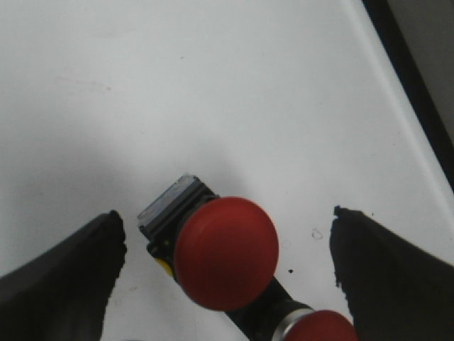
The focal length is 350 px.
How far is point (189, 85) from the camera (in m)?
0.19
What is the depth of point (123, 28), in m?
0.18
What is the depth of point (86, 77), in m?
0.17
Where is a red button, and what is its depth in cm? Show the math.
Pixel: (228, 246)
Endpoints: (186, 294), (266, 214)
Apparent span = √((266 − 186)² + (294 − 214)²) = 113 px
Actual span ≈ 3.9 cm
Distance = focal length × actual span ÷ apparent span = 350 × 3.9 ÷ 113 = 12.1 cm
